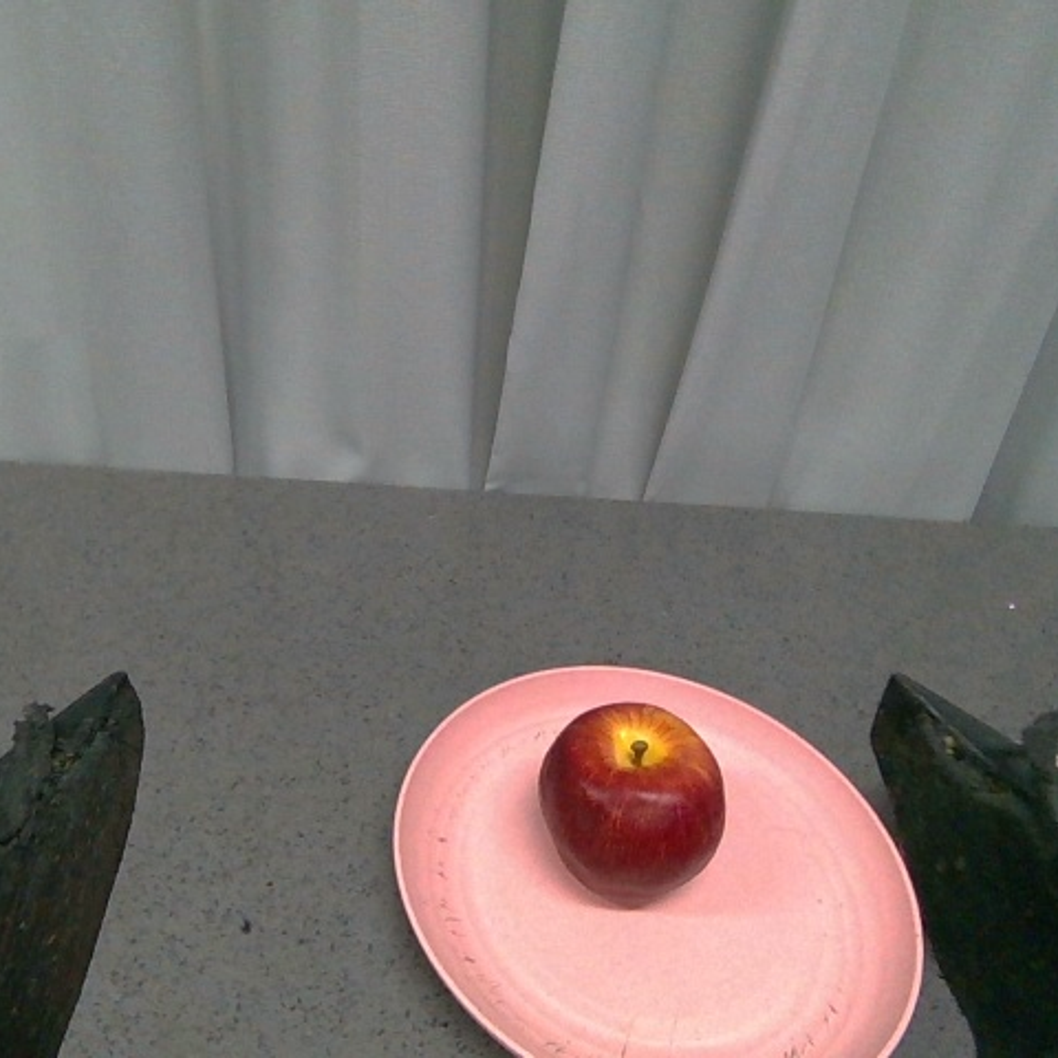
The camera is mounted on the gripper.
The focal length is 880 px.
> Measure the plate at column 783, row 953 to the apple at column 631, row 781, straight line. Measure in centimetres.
10.5 centimeters
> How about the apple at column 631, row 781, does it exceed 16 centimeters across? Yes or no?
no
